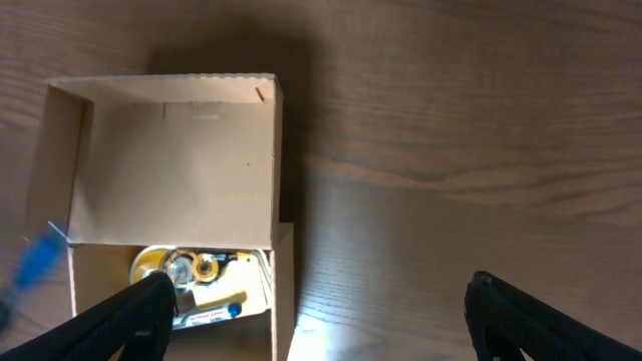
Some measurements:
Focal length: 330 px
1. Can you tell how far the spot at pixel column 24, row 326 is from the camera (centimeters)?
Around 41.8 cm.
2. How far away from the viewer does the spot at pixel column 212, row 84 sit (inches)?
Looks like 10.5 in.
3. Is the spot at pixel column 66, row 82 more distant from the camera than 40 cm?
no
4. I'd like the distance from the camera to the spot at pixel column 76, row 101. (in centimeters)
I'd estimate 29.2 cm.
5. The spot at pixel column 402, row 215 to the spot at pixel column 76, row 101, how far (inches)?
Approximately 13.3 in.
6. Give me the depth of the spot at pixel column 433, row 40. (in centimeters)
About 33.8 cm.
